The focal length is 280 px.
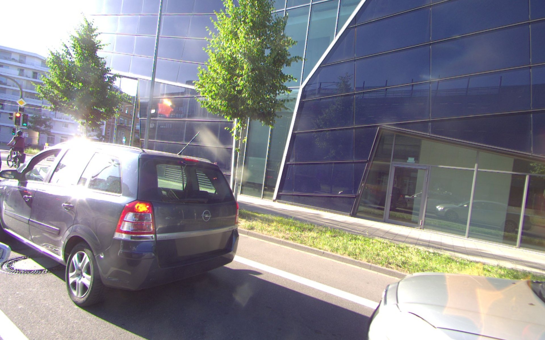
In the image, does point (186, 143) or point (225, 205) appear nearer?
point (225, 205)

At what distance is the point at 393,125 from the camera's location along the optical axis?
34.6ft

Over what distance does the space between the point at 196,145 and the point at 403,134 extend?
10.8m

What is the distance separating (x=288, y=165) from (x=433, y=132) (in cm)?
588

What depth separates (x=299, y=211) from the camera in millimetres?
11195

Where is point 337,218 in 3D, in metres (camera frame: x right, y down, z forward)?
(2.36, 1.46, 10.38)

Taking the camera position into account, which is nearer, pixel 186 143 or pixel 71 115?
pixel 71 115

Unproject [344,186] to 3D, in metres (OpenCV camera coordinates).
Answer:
(2.88, 0.33, 11.47)

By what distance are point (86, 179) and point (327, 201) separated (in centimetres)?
979

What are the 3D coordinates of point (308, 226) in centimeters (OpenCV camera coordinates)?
(103, 139, 822)

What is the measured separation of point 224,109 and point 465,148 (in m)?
8.30

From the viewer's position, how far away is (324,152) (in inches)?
469

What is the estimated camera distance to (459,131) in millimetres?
9500

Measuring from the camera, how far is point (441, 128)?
9754mm

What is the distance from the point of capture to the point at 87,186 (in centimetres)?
297

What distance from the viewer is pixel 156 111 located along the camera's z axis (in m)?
18.1

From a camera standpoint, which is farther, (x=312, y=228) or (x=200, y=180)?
(x=312, y=228)

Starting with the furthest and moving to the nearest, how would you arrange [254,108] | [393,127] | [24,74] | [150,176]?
[24,74]
[393,127]
[254,108]
[150,176]

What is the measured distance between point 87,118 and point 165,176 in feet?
45.3

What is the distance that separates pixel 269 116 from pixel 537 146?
812cm

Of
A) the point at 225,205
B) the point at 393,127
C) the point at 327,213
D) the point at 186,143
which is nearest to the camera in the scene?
the point at 225,205

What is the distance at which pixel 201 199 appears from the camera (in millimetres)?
3023

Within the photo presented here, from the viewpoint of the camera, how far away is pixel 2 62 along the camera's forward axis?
65149 mm
